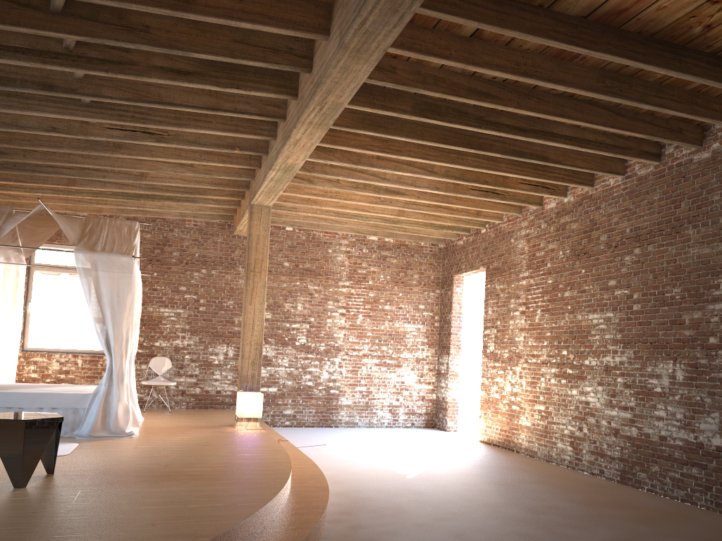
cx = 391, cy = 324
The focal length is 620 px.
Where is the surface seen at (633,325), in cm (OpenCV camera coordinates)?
(283, 1, 728)

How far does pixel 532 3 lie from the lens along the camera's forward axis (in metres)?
4.44

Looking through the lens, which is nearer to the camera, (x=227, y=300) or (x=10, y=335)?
(x=10, y=335)

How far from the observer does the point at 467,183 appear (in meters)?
8.20

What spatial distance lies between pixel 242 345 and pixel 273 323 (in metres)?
2.79

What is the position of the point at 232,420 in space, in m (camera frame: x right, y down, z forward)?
(-2.39, 1.45, 9.33)

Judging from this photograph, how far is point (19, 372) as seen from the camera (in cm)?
998

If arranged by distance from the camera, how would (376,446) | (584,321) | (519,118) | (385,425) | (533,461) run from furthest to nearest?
(385,425), (376,446), (533,461), (584,321), (519,118)

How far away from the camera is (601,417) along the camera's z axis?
25.3 ft

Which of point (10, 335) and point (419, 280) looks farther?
point (419, 280)

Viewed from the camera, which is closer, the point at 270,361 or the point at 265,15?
the point at 265,15

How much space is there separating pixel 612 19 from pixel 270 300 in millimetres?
8017

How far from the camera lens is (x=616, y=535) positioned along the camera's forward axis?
5.05 m

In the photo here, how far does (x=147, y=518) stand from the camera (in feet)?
12.5

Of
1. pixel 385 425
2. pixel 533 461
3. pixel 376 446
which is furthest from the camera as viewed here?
pixel 385 425

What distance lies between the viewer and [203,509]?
13.4ft

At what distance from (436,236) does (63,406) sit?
7122mm

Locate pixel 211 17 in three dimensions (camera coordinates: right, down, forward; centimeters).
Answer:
(-124, -210, 427)

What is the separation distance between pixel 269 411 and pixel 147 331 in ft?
8.31

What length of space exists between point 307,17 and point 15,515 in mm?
3813

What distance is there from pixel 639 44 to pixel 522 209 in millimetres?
5026

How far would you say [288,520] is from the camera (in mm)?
4493

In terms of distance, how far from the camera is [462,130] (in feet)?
22.5
